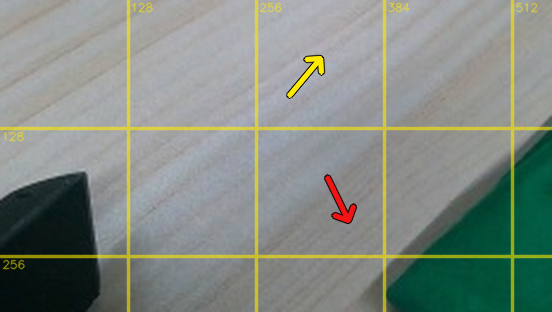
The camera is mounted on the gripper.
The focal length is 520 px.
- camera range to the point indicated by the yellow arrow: 12.2 cm
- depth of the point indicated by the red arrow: 10.3 cm
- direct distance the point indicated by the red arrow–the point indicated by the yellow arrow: 4.1 cm
